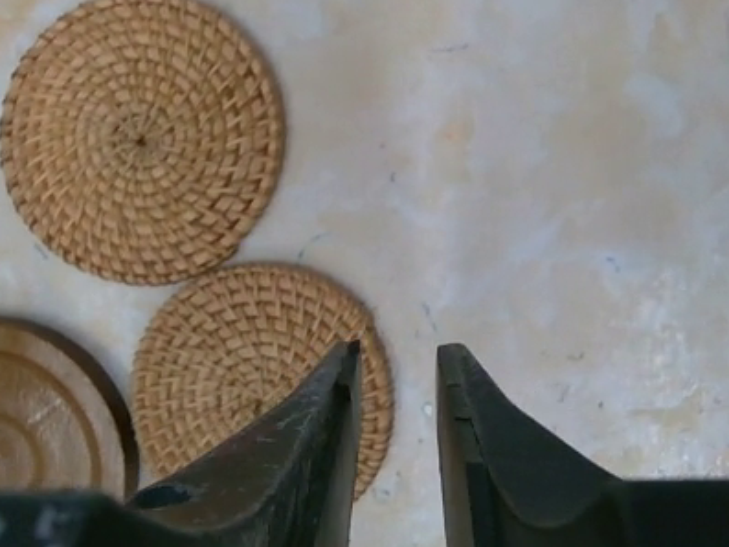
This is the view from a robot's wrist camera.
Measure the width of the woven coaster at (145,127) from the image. Approx. 4.2 inches.
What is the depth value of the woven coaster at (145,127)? Approx. 10.2 inches.
